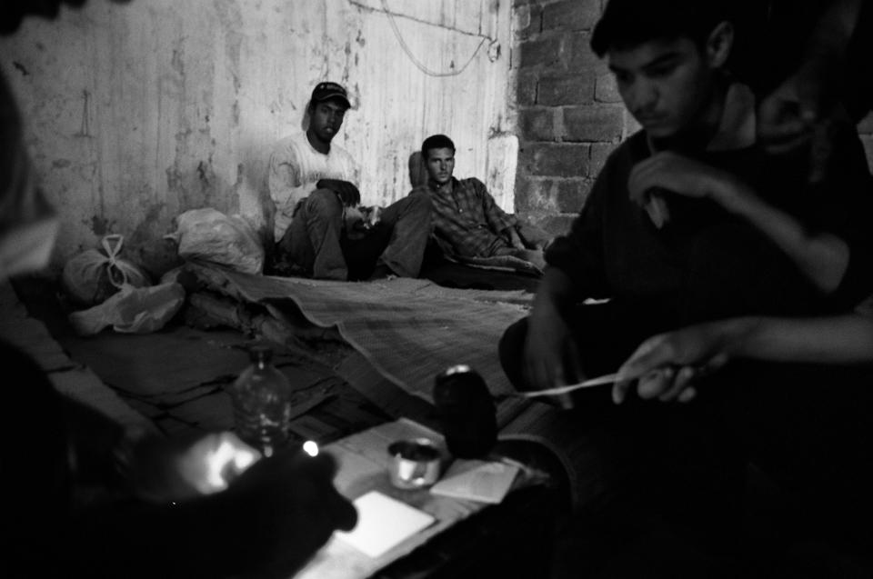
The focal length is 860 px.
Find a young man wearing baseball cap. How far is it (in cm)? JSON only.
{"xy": [330, 200], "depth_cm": 339.5}
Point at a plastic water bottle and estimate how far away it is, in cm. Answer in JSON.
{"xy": [262, 403], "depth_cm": 170.5}
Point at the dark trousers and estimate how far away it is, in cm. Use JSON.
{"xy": [363, 253], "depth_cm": 349.3}
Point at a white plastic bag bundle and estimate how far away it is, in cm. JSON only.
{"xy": [132, 310], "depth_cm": 281.4}
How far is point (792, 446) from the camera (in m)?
1.50
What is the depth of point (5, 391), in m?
1.07
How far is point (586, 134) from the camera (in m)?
4.56
